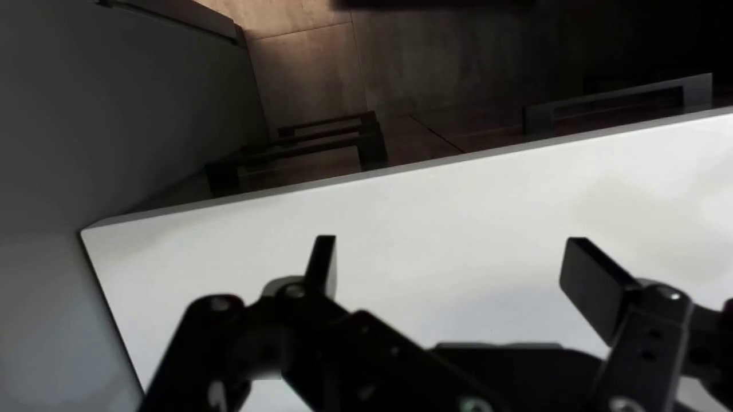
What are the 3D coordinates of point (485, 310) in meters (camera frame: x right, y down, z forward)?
(0.120, 0.106, 0.433)

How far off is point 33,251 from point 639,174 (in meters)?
0.543

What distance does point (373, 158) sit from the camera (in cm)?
49.8

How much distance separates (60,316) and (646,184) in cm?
54.7

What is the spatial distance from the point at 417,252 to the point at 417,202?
0.050 metres

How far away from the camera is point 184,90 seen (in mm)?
705

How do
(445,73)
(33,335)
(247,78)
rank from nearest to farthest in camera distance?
(33,335)
(247,78)
(445,73)

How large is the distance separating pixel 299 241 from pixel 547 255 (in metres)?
0.246

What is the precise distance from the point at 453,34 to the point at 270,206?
99.0 cm

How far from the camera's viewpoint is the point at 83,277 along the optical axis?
399 millimetres

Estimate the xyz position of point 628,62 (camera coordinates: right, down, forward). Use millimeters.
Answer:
(751, -421, 1220)

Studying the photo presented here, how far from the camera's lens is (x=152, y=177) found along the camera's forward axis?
548 mm

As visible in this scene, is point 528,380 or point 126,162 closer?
point 528,380

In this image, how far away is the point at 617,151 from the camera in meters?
0.395

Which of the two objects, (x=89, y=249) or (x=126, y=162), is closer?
(x=89, y=249)

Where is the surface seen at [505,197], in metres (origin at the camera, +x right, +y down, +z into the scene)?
(0.131, -0.010, 0.402)

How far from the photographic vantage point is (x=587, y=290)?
0.142 m

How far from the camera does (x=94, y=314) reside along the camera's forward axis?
0.404 metres

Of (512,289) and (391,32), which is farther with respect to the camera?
(391,32)

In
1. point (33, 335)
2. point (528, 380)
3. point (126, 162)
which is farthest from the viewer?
point (126, 162)

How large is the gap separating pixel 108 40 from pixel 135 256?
0.937 feet

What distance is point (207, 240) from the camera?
1.324 feet

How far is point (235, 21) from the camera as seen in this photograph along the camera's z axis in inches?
45.38
